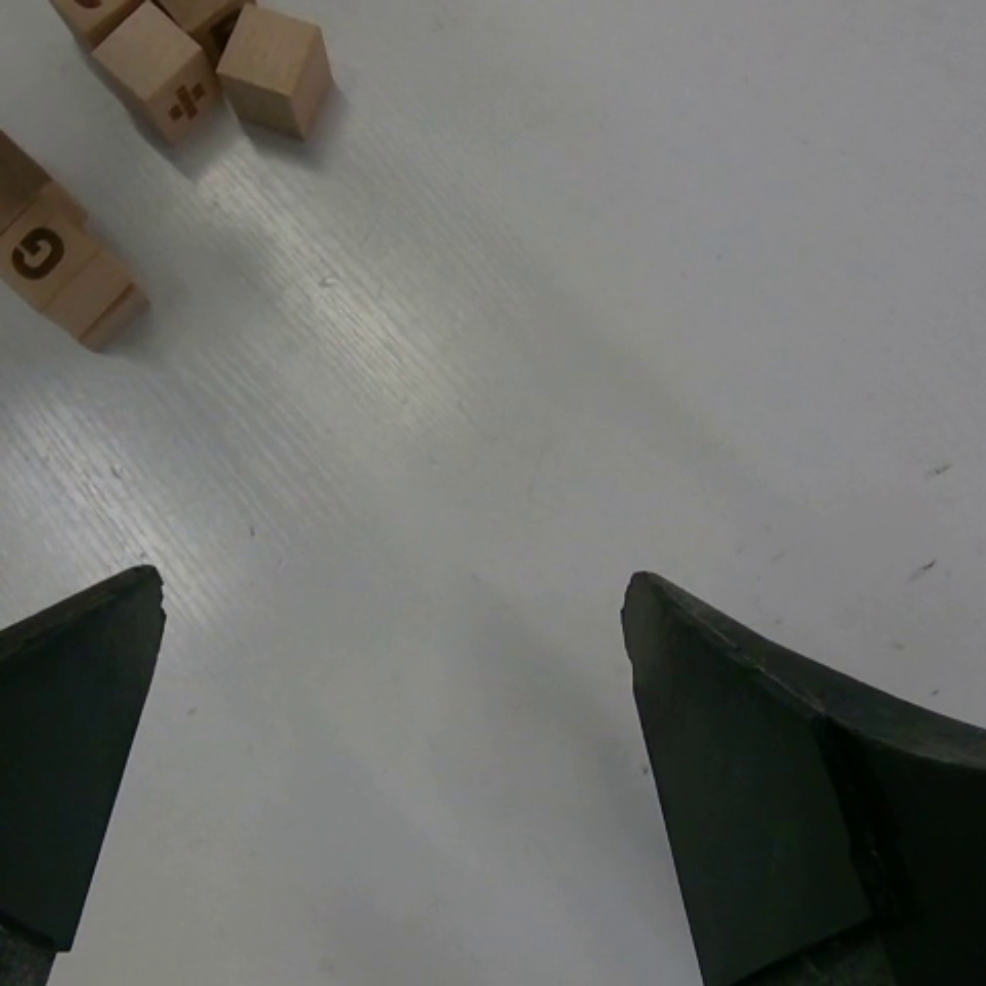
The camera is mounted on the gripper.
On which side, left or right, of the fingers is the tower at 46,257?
Left
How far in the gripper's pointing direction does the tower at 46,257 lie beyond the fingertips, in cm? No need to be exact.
15 cm
